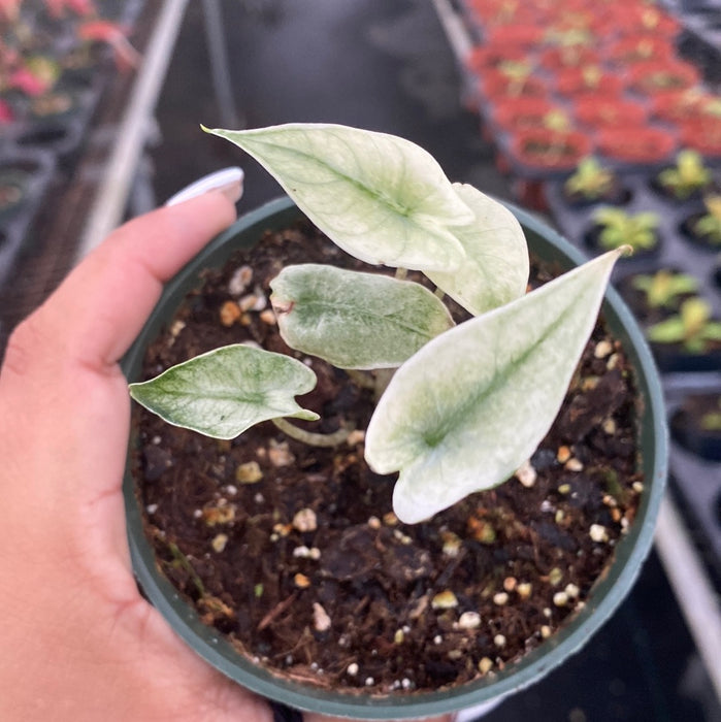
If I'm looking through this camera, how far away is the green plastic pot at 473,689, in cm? 18.3 cm
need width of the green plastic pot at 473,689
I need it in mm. 103 mm
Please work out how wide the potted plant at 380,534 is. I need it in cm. 10.4 cm
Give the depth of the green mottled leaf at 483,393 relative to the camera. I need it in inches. 6.2 in
